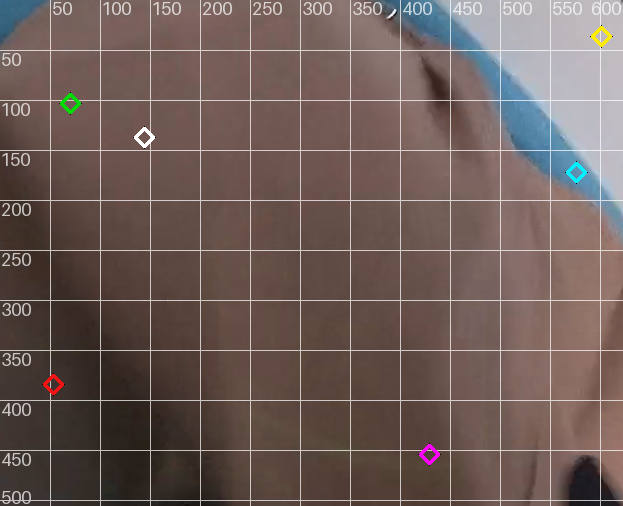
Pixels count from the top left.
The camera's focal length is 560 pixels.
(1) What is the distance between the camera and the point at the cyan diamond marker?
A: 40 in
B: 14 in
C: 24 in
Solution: B
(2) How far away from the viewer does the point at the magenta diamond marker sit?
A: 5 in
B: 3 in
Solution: B
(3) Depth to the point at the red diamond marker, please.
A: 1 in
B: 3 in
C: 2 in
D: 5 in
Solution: B
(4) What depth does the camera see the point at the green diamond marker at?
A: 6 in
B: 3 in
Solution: B
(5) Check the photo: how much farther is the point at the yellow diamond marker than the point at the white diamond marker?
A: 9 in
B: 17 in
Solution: A
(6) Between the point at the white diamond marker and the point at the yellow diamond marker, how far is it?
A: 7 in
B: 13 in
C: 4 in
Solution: B
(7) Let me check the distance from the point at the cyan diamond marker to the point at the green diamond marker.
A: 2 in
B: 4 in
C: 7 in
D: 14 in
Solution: D
